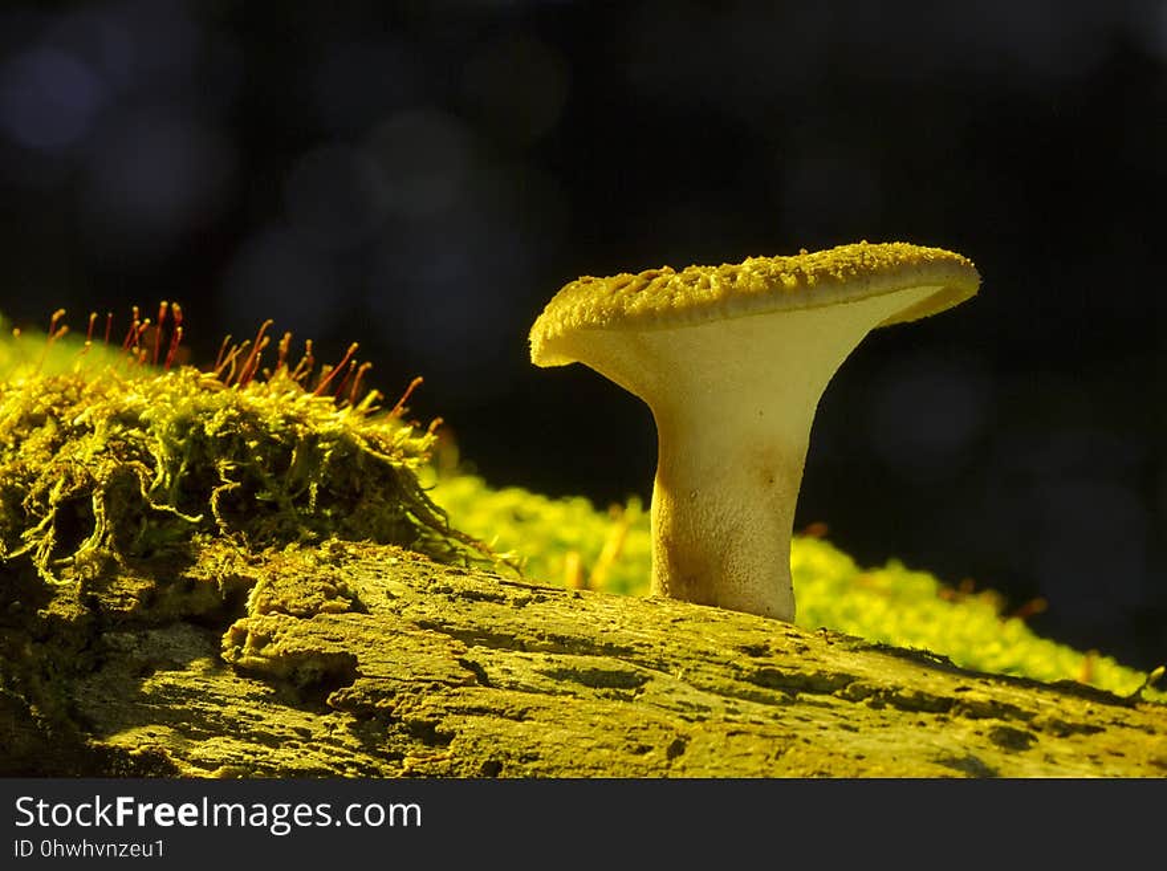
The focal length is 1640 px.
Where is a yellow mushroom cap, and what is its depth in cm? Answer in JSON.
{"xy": [749, 293], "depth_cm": 17.3}
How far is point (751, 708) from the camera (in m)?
0.168
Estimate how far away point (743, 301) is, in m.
0.173
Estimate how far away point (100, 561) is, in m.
0.183
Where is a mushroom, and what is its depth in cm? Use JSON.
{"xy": [737, 393], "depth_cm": 19.2}
